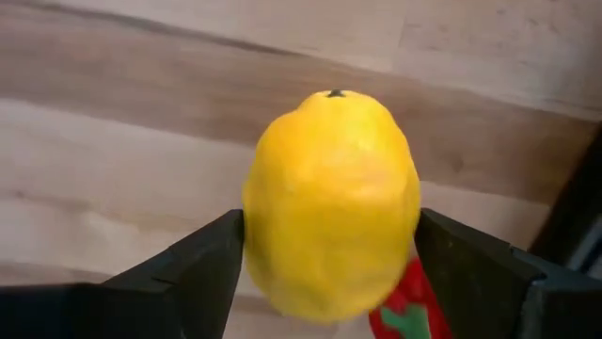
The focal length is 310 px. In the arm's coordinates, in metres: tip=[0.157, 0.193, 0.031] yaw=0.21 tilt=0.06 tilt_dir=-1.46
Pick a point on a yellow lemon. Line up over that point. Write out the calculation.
Yellow lemon: pixel (329, 202)
Spot straight below the gripper: (336, 222)
Error right in the picture ~ -0.004 m
Error up in the picture ~ 0.018 m
Picture right, in the arm's axes = (cos(yaw), sin(yaw)) = (cos(0.21), sin(0.21)) = (0.978, 0.208)
Picture up, in the arm's axes = (-sin(yaw), cos(yaw)) = (-0.208, 0.978)
Move = error right * picture right + error up * picture up = -0.004 * (0.978, 0.208) + 0.018 * (-0.208, 0.978) = (-0.008, 0.017) m
New position = tip + move = (0.157, 0.193) + (-0.008, 0.017) = (0.149, 0.210) m
Distance to move = sqrt((-0.008)**2 + 0.017**2) = 0.019 m
Lined up before the move (within 0.02 m)? 0.019 < 0.02, so yes
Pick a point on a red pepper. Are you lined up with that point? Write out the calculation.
Red pepper: pixel (404, 315)
Spot straight below the gripper: (336, 222)
Error right in the picture ~ 0.036 m
Error up in the picture ~ -0.060 m
Picture right, in the arm's axes = (cos(yaw), sin(yaw)) = (cos(0.21), sin(0.21)) = (0.978, 0.208)
Picture up, in the arm's axes = (-sin(yaw), cos(yaw)) = (-0.208, 0.978)
Move = error right * picture right + error up * picture up = 0.036 * (0.978, 0.208) + (-0.060) * (-0.208, 0.978) = (0.048, -0.051) m
New position = tip + move = (0.157, 0.193) + (0.048, -0.051) = (0.205, 0.142) m
Distance to move = sqrt(0.048**2 + (-0.051)**2) = 0.070 m
Lined up (within 0.02 m)? 0.070 >= 0.02, so no
